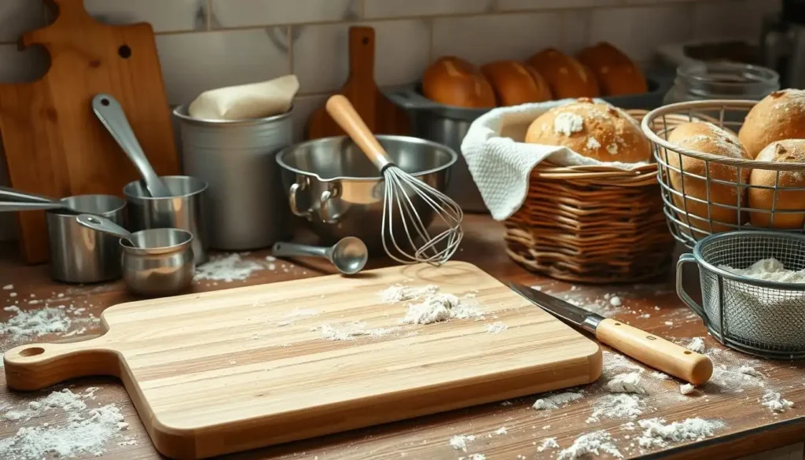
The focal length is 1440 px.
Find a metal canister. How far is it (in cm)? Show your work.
Pixel: (239, 176)
Edges: (222, 120), (260, 245)
Size in pixels = sqrt((260 - 222)^2 + (245 - 120)^2) = 131 px
Real size: about 15.4 cm
Distance from the camera = focal length * real size / size in pixels = 1440 * 15.4 / 131 = 169.3 cm
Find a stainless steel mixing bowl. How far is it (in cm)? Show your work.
Pixel: (358, 184)
Edges: (288, 192), (447, 172)
Size in pixels = sqrt((447 - 288)^2 + (192 - 172)^2) = 160 px
Real size: about 18.4 cm
Distance from the camera = focal length * real size / size in pixels = 1440 * 18.4 / 160 = 165.6 cm
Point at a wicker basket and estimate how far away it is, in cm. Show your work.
Pixel: (593, 222)
Edges: (507, 232), (663, 216)
Size in pixels = sqrt((663 - 507)^2 + (232 - 216)^2) = 157 px
Real size: about 17.4 cm
Distance from the camera = focal length * real size / size in pixels = 1440 * 17.4 / 157 = 159.6 cm
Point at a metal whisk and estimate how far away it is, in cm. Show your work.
Pixel: (403, 197)
Edges: (334, 96), (445, 260)
Size in pixels = sqrt((445 - 334)^2 + (260 - 96)^2) = 198 px
Real size: about 22.7 cm
Distance from the camera = focal length * real size / size in pixels = 1440 * 22.7 / 198 = 165.1 cm
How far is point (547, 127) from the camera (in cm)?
163.1
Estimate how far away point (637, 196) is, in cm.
157.4
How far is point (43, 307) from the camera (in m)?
1.536
